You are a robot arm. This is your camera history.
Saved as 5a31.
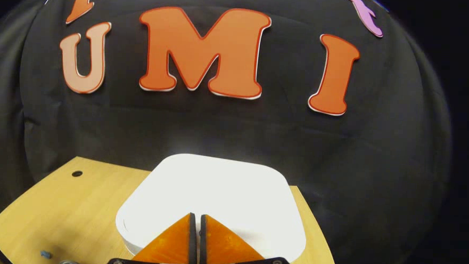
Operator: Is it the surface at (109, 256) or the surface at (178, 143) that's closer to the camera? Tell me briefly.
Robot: The nearer one is the surface at (109, 256).
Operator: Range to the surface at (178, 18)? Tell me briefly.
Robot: It's roughly 32.7 centimetres from the lens.
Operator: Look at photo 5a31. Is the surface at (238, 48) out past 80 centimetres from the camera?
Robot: no
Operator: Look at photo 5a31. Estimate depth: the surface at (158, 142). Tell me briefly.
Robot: Somewhere near 48.4 centimetres.
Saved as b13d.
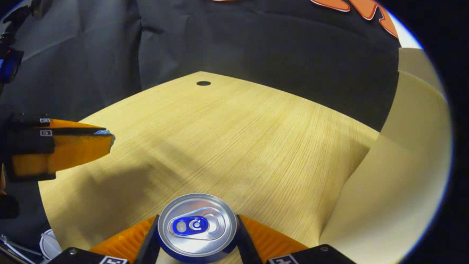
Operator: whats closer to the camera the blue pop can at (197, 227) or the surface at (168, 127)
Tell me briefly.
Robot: It's the blue pop can at (197, 227).
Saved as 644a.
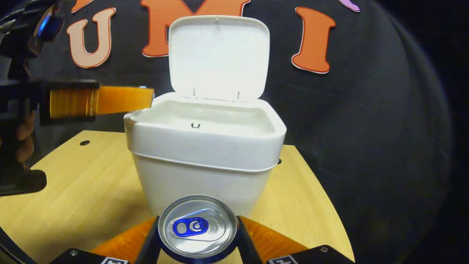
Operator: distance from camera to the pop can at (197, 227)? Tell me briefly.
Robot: Around 10.5 centimetres.
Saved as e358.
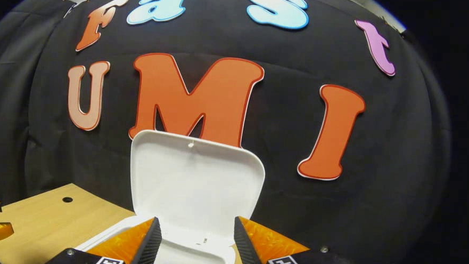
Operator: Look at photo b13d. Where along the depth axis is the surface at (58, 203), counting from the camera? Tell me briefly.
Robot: The surface at (58, 203) sits about 15.2 centimetres away.
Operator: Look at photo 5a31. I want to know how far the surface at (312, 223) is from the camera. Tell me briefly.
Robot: The surface at (312, 223) sits about 48.1 centimetres away.
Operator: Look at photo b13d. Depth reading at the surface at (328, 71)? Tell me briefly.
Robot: Roughly 40.0 centimetres.
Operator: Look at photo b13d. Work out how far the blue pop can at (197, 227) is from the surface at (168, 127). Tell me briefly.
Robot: ~30.7 centimetres
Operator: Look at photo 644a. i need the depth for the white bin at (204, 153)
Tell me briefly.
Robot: Its depth is about 17.8 centimetres.
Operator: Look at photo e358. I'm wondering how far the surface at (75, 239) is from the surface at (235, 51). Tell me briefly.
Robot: I get 83.3 centimetres.
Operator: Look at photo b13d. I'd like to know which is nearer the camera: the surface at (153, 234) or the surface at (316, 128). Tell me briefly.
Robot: The surface at (153, 234) is nearer the lens.
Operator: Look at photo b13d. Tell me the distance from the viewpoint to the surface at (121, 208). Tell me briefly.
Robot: The depth is 18.9 centimetres.
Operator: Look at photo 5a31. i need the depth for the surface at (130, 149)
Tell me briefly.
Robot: Depth: 49.6 centimetres.
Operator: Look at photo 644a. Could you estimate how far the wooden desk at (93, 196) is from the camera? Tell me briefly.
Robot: About 32.4 centimetres from the camera.
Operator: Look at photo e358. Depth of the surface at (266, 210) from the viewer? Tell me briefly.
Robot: Depth: 47.4 centimetres.
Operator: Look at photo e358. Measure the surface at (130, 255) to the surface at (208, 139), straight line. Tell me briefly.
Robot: That's roughly 37.4 centimetres.
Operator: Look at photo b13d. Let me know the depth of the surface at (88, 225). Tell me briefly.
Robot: It's 14.7 centimetres away.
